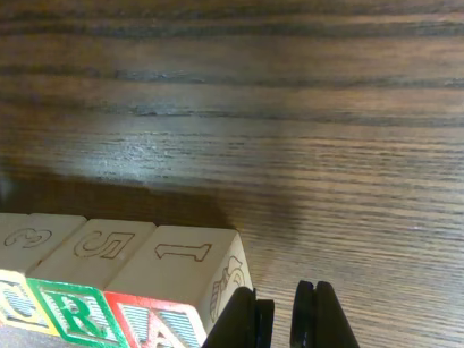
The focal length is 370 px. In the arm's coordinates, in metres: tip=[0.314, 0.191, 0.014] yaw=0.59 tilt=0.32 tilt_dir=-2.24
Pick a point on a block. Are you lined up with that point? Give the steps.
Block: pixel (175, 285)
Spot straight below the gripper: (281, 249)
Error right in the picture ≈ -0.023 m
Error up in the picture ≈ 0.002 m
Picture right, in the arm's axes = (cos(yaw), sin(yaw)) = (cos(0.59), sin(0.59)) = (0.831, 0.556)
Picture up, in the arm's axes = (-sin(yaw), cos(yaw)) = (-0.556, 0.831)
Move = error right × picture right + error up × picture up = -0.023 × (0.831, 0.556) + 0.002 × (-0.556, 0.831) = (-0.020, -0.011) m
Target = tip + move = (0.314, 0.191) + (-0.020, -0.011) = (0.294, 0.180) m
Distance to move = √((-0.020)² + (-0.011)²) = 0.023 m
Lined up (within 0.02 m)? 0.023 ≥ 0.02, so no
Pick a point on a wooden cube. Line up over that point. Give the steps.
Wooden cube: pixel (16, 251)
Spot straight below the gripper: (281, 249)
Error right in the picture ≈ -0.086 m
Error up in the picture ≈ -0.006 m
Picture right, in the arm's axes = (cos(yaw), sin(yaw)) = (cos(0.59), sin(0.59)) = (0.831, 0.556)
Picture up, in the arm's axes = (-sin(yaw), cos(yaw)) = (-0.556, 0.831)
Move = error right × picture right + error up × picture up = -0.086 × (0.831, 0.556) + (-0.006) × (-0.556, 0.831) = (-0.068, -0.053) m
Target = tip + move = (0.314, 0.191) + (-0.068, -0.053) = (0.246, 0.138) m
Distance to move = √((-0.068)² + (-0.053)²) = 0.086 m
Lined up to begin with (within 0.02 m)? 0.086 ≥ 0.02, so no
